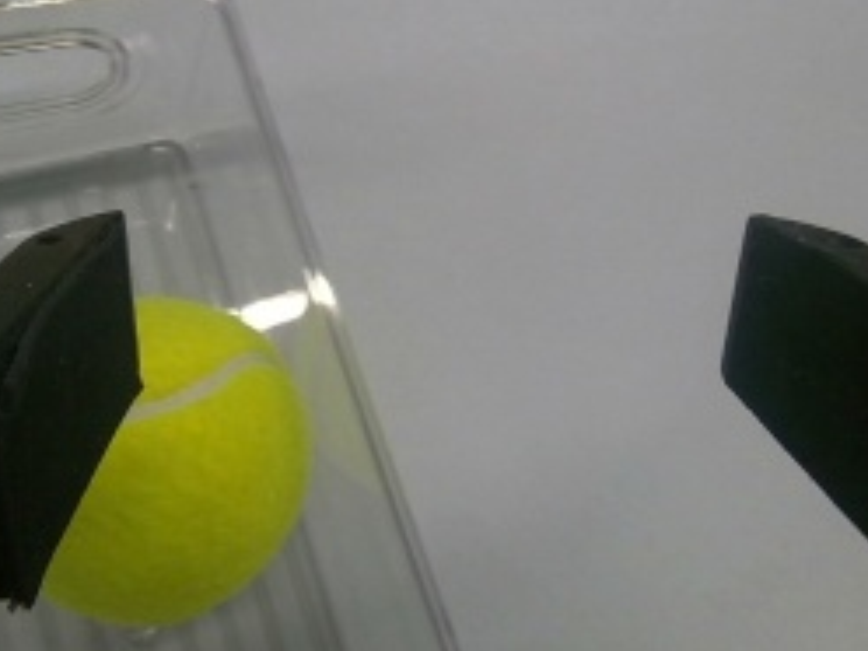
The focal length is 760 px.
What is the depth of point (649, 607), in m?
0.223
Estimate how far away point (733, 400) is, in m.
0.255
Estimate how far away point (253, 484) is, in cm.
14.7
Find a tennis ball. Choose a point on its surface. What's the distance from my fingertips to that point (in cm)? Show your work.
Where the fingertips would meet: pixel (421, 259), depth: about 11.2 cm
Tennis ball: pixel (190, 502), depth: about 14.1 cm
Forward = object depth - fingertip depth = 14.1 - 11.2 = 2.9 cm
Right of the fingertips: about -4.0 cm
Down from the fingertips: about 4.6 cm
Distance = sqrt(forward^2 + right^2 + down^2) = sqrt(2.9^2 + (-4.0)^2 + 4.6^2) = 6.8 cm
